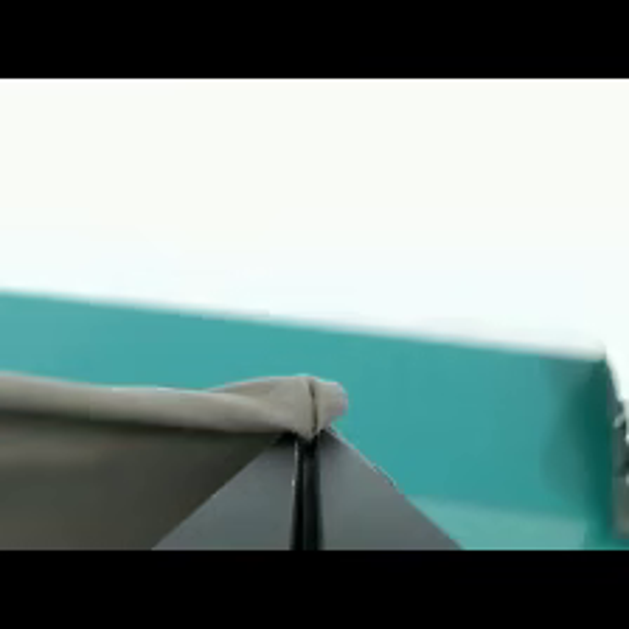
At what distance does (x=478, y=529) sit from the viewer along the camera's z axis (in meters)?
0.747

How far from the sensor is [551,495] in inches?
30.81

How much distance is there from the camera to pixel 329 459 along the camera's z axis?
0.144 meters

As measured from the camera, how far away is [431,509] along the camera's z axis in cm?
76.6

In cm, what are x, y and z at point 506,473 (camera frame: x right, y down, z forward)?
(29.1, 15.4, 80.3)

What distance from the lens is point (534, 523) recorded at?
0.754m

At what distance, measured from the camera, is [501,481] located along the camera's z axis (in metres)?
0.795

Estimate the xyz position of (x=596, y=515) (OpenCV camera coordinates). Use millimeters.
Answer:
(382, 196, 763)

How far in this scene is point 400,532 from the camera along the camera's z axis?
10.9 cm

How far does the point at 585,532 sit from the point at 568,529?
0.061 ft

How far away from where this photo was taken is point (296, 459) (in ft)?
0.469

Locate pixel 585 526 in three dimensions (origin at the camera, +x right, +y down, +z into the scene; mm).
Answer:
(364, 207, 754)

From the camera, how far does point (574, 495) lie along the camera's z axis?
0.783m
